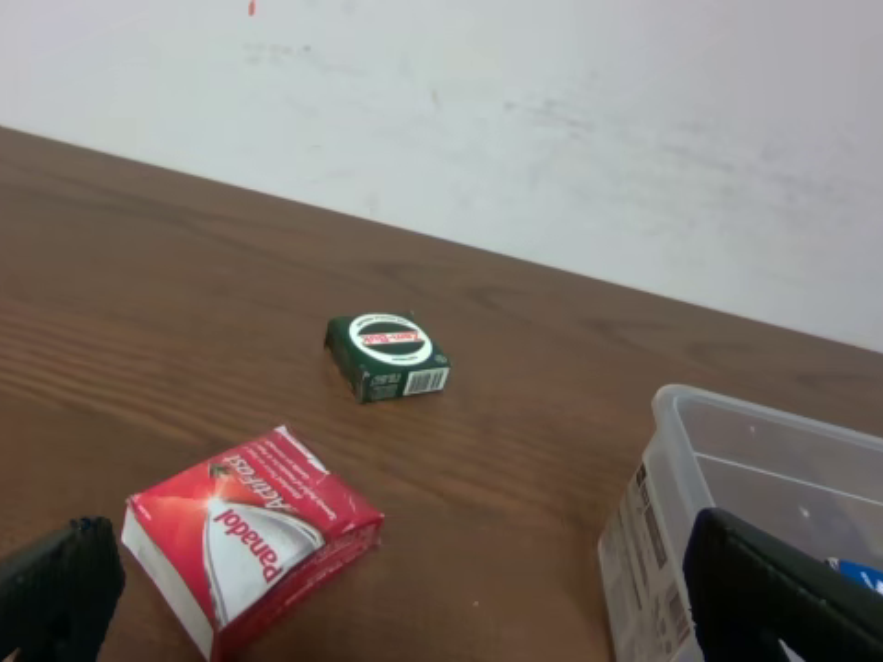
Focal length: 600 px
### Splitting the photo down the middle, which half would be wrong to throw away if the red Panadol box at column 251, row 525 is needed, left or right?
Left

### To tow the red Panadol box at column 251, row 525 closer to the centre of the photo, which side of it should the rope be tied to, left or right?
Right

